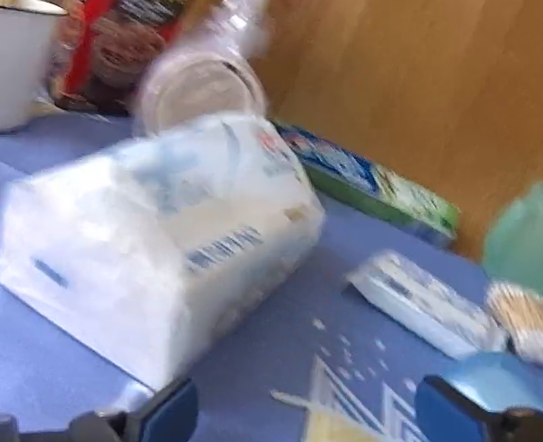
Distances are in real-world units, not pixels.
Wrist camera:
Determine the distance from the point at 105,219 to the point at 211,111.
=> roughly 218 millimeters
Find the distance between the point at 149,9 and the camera.
=> roughly 366 millimeters
depth of the point at 211,111
=> roughly 352 millimeters
From the camera, how far is the point at 296,35?
=> roughly 479 millimeters
Find the distance between the point at 11,257 and the point at 296,35.
=> roughly 387 millimeters
Depth order question: does the point at 174,187 come after the point at 36,397 going away from the camera?
=> yes
Is the point at 105,219 less than 300 millimeters from the camera?
=> yes
